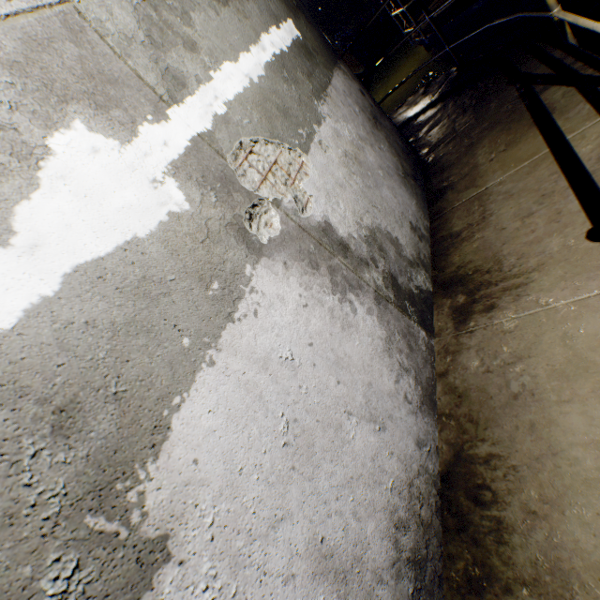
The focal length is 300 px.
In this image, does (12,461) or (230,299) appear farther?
(230,299)

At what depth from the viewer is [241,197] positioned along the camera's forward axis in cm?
128

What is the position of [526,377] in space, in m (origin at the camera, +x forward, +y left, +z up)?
(1.40, -1.06, -0.36)

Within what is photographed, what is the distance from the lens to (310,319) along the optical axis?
130cm

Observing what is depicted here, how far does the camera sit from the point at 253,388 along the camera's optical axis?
1006 mm

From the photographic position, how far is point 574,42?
2504 mm

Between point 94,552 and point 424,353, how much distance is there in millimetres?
1664

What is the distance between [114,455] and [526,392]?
1.61m

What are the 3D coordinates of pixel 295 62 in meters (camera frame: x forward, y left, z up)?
(2.09, 0.03, 1.66)

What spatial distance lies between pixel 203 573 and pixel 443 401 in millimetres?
1379

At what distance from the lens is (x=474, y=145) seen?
2764mm

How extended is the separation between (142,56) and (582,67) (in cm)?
301

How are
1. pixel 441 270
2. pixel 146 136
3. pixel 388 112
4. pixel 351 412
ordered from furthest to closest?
pixel 388 112 → pixel 441 270 → pixel 351 412 → pixel 146 136

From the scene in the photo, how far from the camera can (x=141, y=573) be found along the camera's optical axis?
0.67 meters

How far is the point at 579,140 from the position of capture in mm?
1892

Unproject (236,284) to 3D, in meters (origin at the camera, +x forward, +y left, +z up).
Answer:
(1.11, 0.23, 0.06)

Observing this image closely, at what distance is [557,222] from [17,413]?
2.41 m

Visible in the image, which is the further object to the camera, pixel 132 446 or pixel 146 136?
pixel 146 136

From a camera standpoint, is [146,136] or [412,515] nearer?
[146,136]

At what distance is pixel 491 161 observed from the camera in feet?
8.04

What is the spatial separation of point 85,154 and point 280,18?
7.10ft

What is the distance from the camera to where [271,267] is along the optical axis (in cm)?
125

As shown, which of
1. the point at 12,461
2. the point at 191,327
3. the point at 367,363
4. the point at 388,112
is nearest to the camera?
the point at 12,461
